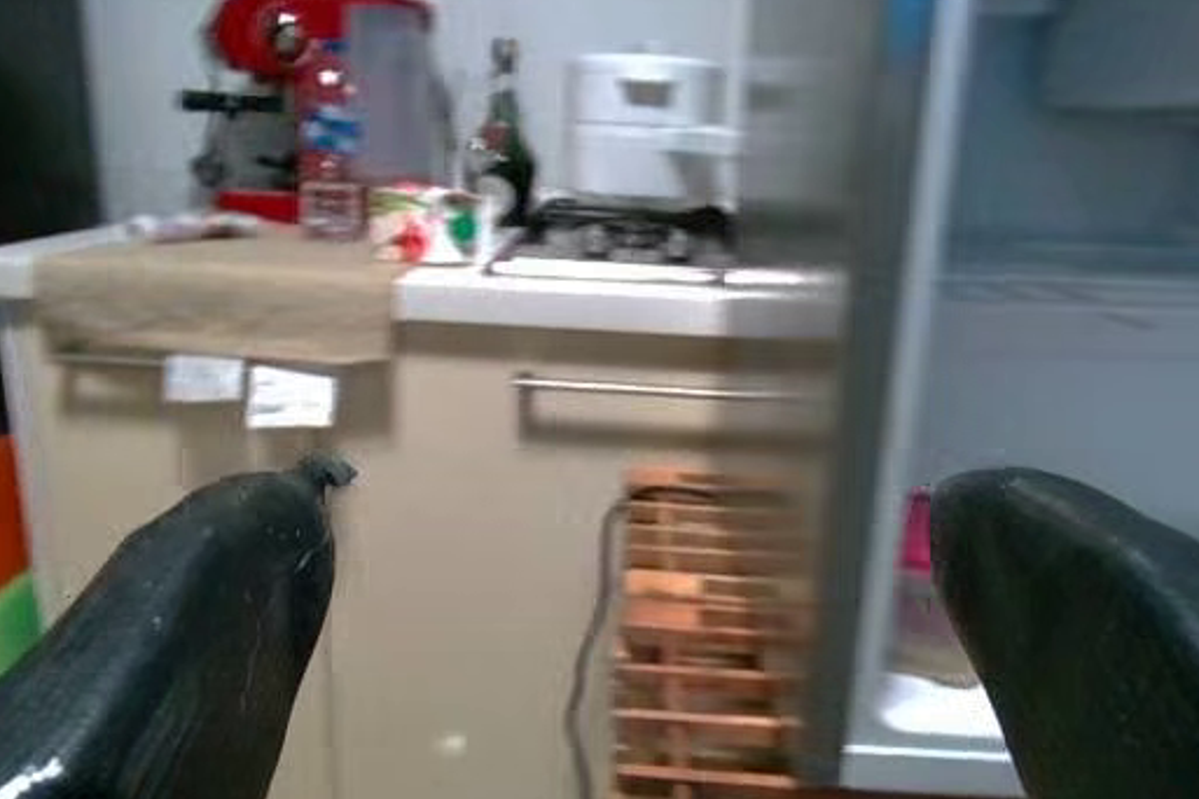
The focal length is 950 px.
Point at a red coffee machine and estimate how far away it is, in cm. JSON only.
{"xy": [267, 31], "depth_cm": 102.3}
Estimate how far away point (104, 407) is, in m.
0.852
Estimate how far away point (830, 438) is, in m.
0.407
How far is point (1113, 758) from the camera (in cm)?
7.2
